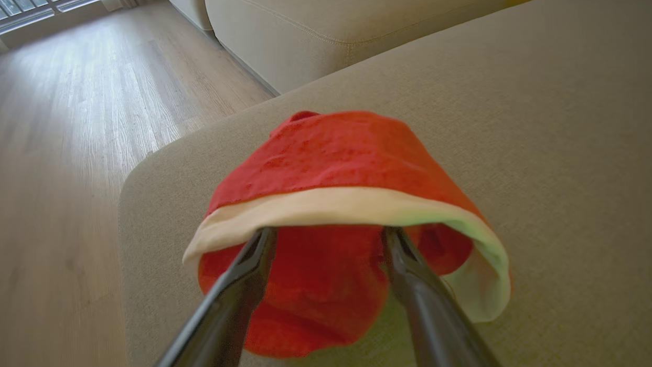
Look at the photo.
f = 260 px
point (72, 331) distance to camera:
53cm.
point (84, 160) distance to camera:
91cm.
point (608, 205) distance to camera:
19cm.
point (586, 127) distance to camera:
24cm.
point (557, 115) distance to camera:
25cm.
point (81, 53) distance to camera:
167cm.
